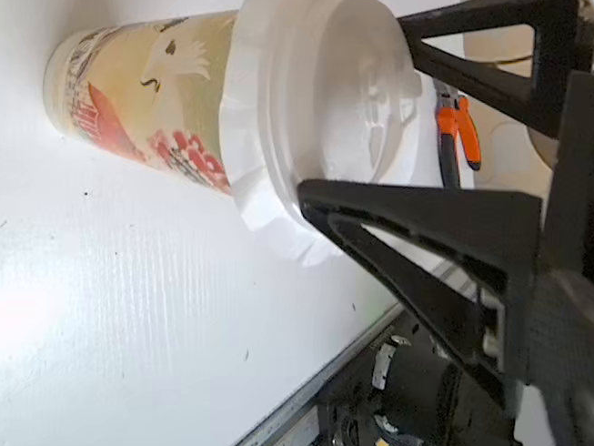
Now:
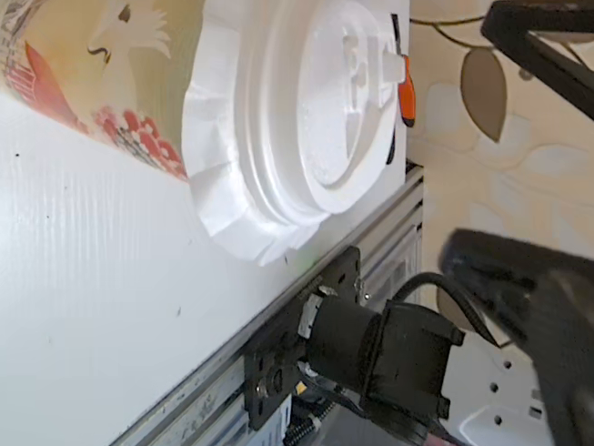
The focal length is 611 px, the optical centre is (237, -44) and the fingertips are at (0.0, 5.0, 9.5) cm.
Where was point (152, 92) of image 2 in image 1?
[196, 111]
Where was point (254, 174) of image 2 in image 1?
[284, 176]
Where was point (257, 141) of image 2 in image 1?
[282, 144]
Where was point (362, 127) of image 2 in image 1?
[386, 140]
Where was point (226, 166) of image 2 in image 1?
[261, 170]
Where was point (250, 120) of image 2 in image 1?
[274, 125]
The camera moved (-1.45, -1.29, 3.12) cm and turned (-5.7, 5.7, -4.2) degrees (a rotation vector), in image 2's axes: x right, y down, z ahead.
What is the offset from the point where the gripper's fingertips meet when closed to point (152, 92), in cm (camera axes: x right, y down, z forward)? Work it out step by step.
Same point in image 1: (196, 111)
Lens distortion: small
With the camera's turn undone = (196, 111) rotated by (5.7, -5.7, 4.2) degrees = (127, 44)
Shift in y = 44 - 92 = -48 px
Pixels from centre = 44 - (-44) = 88 px
Depth = (focal length · move down - pixels from centre · move ahead) / shift = (611 · (-1.29) - 88 · 3.12) / (-48) = (-788.19 - 274.56) / (-48) = -1062.75 / (-48) = 22.1 cm
Right of the camera ≈ -3.1 cm
Down from the camera ≈ 4.6 cm
From the fingertips = (right, down, depth) - fingertips = (-3.1, 4.6, 22.1) - (0.0, 5.0, 9.5) = (-3.1, -0.4, 12.6) cm
Is that point where the fingertips would close? no
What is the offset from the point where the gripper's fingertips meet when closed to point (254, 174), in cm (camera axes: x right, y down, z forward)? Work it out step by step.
Same point in image 1: (284, 176)
Lens distortion: small
With the camera's turn undone = (284, 176) rotated by (5.7, -5.7, 4.2) degrees = (209, 110)
Shift in y = 110 - 174 = -64 px
Pixels from centre = 110 - (-44) = 154 px
Depth = (focal length · move down - pixels from centre · move ahead) / shift = (611 · (-1.29) - 154 · 3.12) / (-64) = (-788.19 - 480.48) / (-64) = -1268.67 / (-64) = 19.8 cm
Right of the camera ≈ 0.6 cm
Down from the camera ≈ 6.6 cm
From the fingertips = (right, down, depth) - fingertips = (0.6, 6.6, 19.8) - (0.0, 5.0, 9.5) = (0.6, 1.6, 10.3) cm
Is that point where the fingertips would close? no
